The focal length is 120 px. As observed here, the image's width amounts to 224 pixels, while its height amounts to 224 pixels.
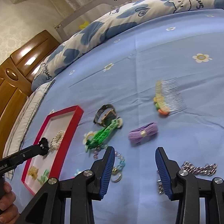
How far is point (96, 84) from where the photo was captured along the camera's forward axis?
0.419m

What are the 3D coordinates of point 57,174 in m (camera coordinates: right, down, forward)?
(-0.136, 0.143, 0.248)

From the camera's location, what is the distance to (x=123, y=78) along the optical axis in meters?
0.349

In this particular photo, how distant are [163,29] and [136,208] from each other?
0.655 meters

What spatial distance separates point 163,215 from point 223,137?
135 millimetres

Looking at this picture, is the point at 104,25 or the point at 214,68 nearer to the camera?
the point at 214,68

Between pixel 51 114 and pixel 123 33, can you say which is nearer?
pixel 51 114

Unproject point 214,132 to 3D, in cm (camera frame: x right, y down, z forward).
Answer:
(14.6, 2.8, 12.9)

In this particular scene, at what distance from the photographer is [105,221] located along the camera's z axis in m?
0.132

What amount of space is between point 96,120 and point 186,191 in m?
0.258

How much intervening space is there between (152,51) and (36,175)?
55.3 centimetres

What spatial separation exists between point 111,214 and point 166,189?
5.17 inches

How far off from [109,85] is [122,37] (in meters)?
0.475

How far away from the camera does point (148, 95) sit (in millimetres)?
253

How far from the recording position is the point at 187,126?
0.536ft

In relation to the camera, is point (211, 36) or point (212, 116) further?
point (211, 36)

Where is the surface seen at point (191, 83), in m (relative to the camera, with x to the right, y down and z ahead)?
(0.156, -0.059, 0.205)

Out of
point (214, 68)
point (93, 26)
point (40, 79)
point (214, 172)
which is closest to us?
point (214, 172)

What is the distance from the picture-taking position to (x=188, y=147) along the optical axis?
0.143 metres

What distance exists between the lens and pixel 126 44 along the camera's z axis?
52.7cm

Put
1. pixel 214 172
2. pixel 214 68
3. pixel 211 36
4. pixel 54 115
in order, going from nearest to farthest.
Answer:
pixel 214 172
pixel 214 68
pixel 211 36
pixel 54 115

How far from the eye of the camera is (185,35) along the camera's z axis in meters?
0.330

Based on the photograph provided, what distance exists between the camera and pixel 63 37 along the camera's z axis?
1479 millimetres
